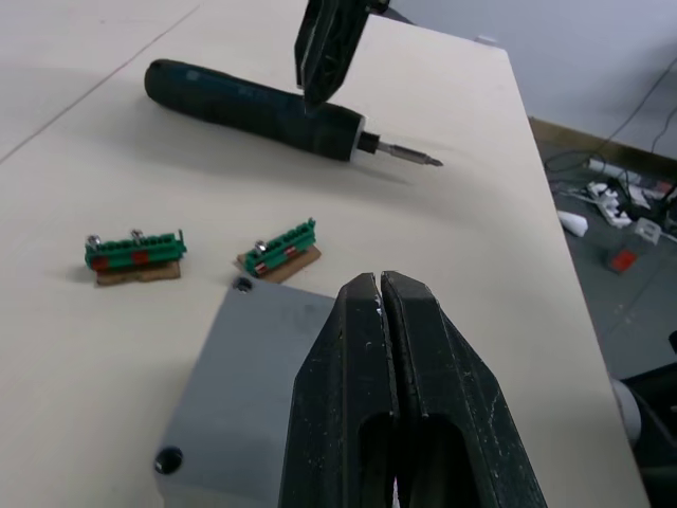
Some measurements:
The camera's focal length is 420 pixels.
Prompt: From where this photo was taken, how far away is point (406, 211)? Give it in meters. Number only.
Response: 0.282

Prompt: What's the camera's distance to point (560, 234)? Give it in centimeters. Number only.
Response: 29.7

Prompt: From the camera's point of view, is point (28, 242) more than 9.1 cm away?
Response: yes

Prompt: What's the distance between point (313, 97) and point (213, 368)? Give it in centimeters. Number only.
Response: 17.0

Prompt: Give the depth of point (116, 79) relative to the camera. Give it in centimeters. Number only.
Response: 32.4

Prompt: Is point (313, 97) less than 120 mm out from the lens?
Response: no

